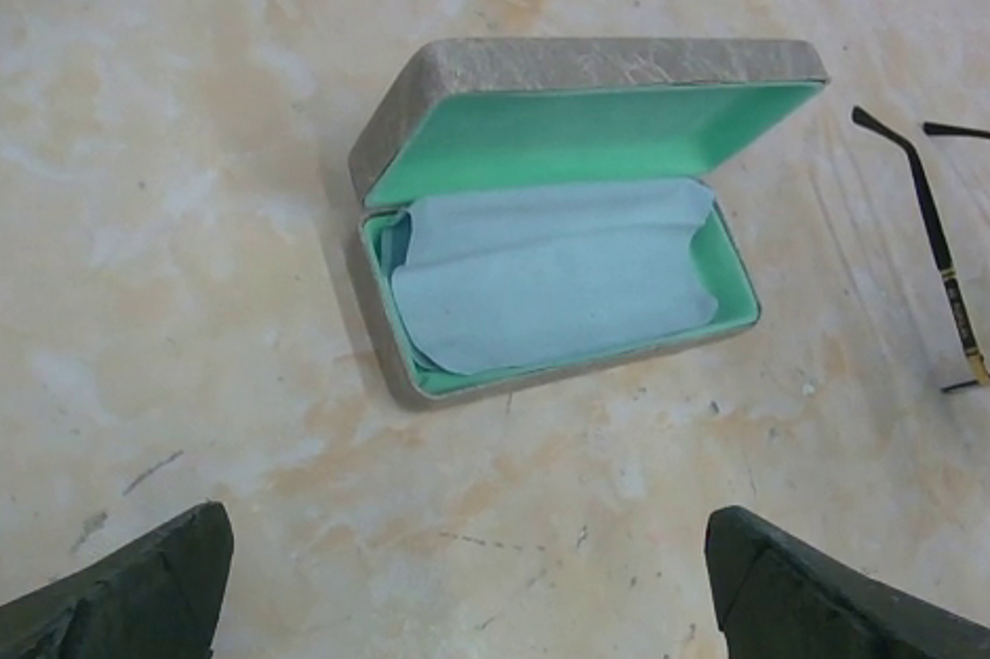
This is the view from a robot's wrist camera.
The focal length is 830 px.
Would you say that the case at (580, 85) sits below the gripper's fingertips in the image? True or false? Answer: false
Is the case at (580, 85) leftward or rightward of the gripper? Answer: right
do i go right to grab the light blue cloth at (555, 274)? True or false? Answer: true
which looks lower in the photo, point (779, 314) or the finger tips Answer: the finger tips
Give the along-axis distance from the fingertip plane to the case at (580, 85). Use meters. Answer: 0.134 metres
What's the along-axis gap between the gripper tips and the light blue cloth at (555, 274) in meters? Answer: 0.154 metres
